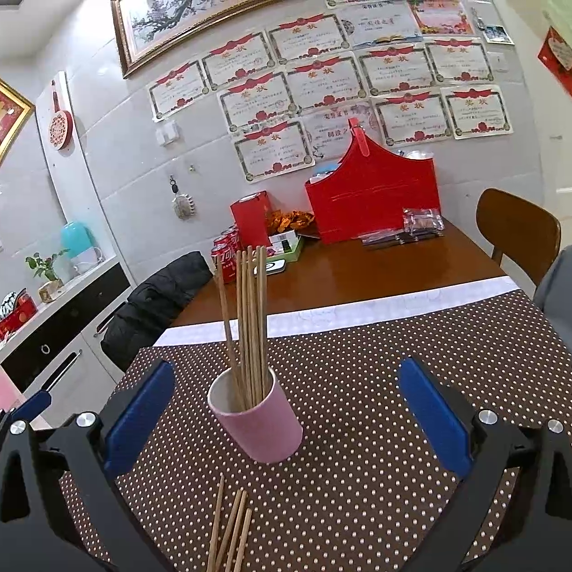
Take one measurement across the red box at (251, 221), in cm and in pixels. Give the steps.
Physical size: about 11.3 cm
Endpoints: (237, 225), (268, 217)
Size in pixels = sqrt((268 - 237)^2 + (225 - 217)^2) = 32 px
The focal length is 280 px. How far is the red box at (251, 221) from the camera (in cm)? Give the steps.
Depth = focal length * physical size / size in pixels = 280 * 11.3 / 32 = 98.9 cm
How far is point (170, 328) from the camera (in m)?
0.709
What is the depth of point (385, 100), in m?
0.803
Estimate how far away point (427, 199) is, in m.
0.765
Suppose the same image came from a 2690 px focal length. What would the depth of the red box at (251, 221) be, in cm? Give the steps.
Depth = focal length * physical size / size in pixels = 2690 * 11.3 / 32 = 949.9 cm
